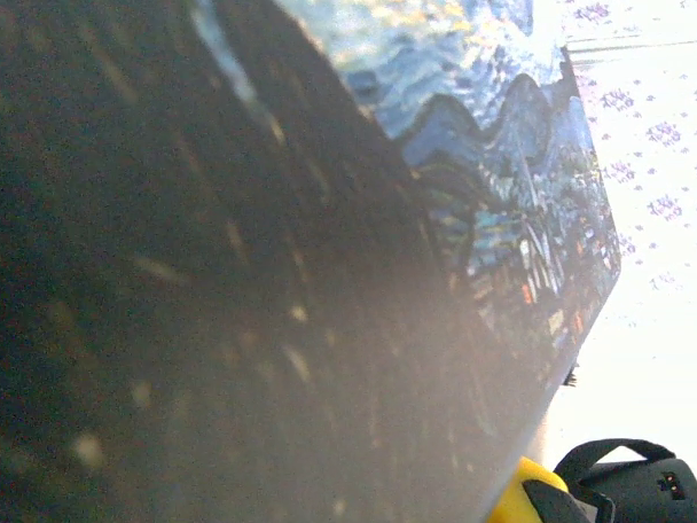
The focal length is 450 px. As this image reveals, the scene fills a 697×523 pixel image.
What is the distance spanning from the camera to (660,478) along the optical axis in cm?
20.6

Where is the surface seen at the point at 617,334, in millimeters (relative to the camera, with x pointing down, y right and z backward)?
(112, 413, -675)

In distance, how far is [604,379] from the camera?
0.67 metres

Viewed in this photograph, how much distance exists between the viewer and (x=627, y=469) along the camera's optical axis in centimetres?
21.2

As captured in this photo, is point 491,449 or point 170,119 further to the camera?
point 491,449

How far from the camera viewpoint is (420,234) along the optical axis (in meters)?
0.06

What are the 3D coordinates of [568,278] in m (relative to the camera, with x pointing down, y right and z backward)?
(0.004, 0.049, -0.098)

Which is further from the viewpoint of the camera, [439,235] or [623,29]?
[623,29]

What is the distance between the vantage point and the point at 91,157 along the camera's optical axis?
3.6cm

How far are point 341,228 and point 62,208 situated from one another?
27 mm

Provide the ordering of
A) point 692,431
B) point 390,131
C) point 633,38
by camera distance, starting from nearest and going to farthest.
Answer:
1. point 390,131
2. point 692,431
3. point 633,38

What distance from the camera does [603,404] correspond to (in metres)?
0.67

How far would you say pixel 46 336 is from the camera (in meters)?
0.03

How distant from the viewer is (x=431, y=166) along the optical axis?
6.6 centimetres

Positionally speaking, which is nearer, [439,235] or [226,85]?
[226,85]

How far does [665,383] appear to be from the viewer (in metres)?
0.65

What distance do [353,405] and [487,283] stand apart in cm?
3.4

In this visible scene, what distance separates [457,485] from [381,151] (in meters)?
0.05

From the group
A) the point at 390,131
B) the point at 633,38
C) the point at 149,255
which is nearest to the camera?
the point at 149,255

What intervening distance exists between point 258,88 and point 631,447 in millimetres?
258

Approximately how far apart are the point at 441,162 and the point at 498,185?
1.8 centimetres

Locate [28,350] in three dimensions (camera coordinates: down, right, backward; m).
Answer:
(0.006, -0.022, -0.032)

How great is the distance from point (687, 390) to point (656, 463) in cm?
56.7
